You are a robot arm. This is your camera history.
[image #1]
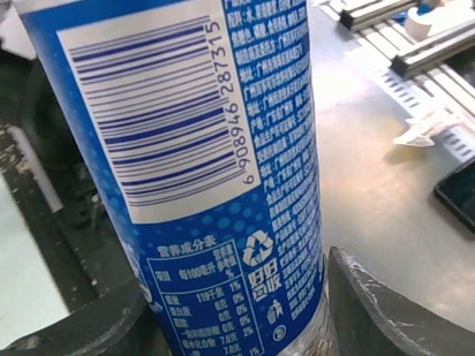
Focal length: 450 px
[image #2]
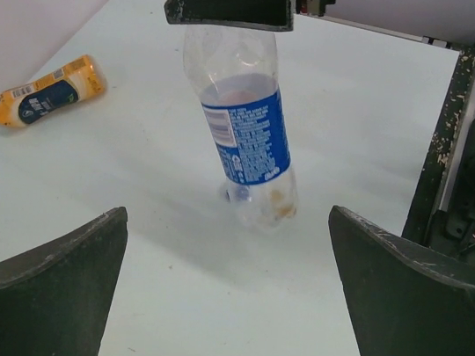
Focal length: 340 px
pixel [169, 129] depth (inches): 21.9
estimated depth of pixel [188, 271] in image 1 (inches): 3.6
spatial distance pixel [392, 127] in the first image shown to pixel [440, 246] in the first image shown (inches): 7.1
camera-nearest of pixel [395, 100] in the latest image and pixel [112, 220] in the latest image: pixel [112, 220] in the latest image
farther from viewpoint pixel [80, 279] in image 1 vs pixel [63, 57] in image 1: pixel [80, 279] in image 1
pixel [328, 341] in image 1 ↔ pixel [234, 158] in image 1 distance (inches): 2.5
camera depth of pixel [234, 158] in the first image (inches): 3.3
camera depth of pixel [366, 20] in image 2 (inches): 26.6
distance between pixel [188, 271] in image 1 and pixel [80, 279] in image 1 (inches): 16.3
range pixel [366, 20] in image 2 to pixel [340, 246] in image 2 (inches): 26.4
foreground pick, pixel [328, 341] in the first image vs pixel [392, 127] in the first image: pixel [328, 341] in the first image
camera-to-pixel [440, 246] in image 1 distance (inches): 19.7
